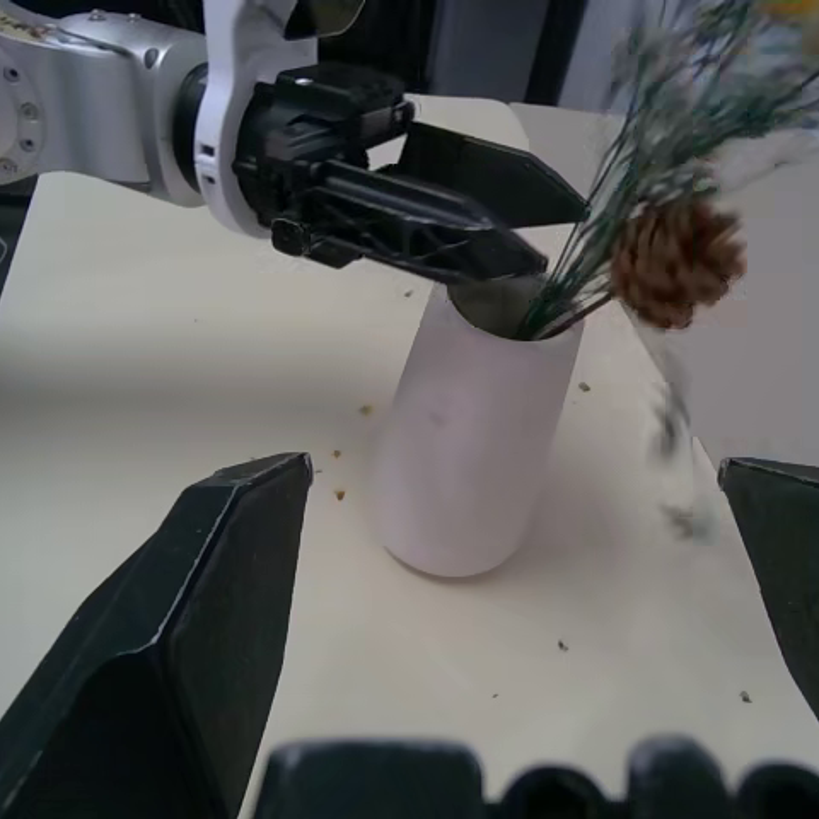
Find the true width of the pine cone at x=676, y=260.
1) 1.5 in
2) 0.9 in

1

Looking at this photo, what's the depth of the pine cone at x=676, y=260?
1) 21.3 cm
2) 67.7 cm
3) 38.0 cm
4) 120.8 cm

1

